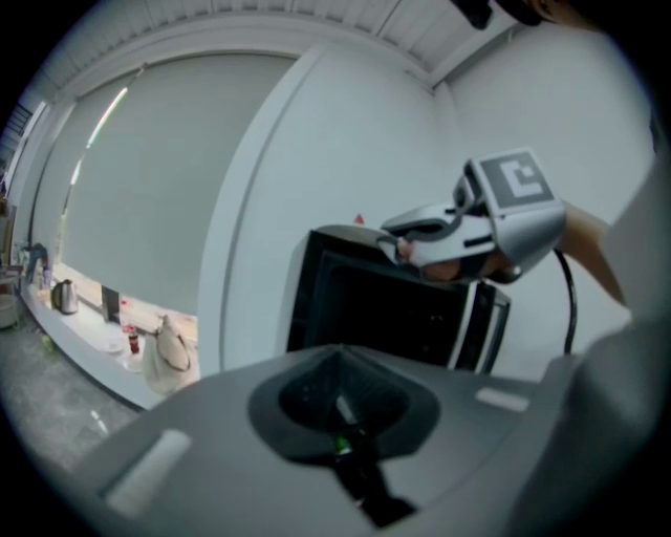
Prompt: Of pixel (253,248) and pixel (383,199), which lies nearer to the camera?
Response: pixel (253,248)

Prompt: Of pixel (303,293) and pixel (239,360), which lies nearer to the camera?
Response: pixel (303,293)

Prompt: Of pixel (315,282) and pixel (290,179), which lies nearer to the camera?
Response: pixel (315,282)

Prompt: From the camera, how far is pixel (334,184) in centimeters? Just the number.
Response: 57.1

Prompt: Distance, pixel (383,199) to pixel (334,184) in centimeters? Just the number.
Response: 21.6

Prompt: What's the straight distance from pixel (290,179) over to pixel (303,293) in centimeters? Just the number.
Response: 51.4

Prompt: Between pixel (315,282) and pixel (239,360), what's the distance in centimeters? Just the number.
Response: 56.4

